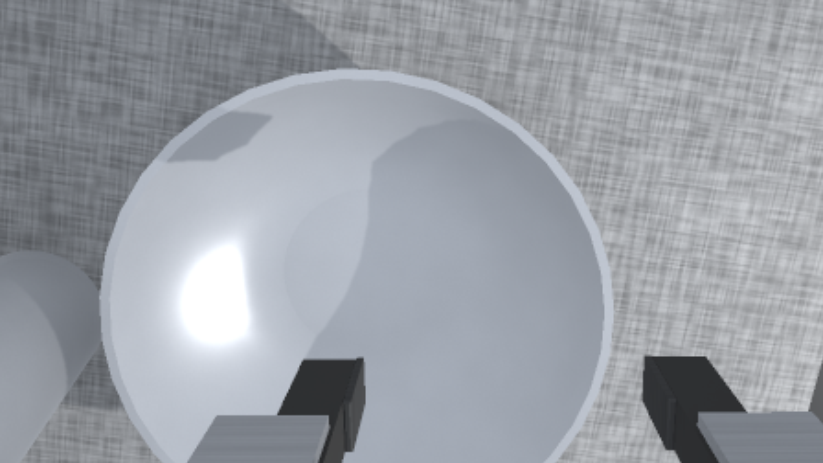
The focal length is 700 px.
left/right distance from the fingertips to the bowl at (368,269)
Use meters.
0.045 m to the left
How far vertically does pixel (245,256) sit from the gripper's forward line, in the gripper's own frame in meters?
0.006 m up
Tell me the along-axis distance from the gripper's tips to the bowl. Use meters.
0.084 m
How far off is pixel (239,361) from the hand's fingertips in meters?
0.120 m
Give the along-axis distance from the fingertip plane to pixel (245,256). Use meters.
0.079 m
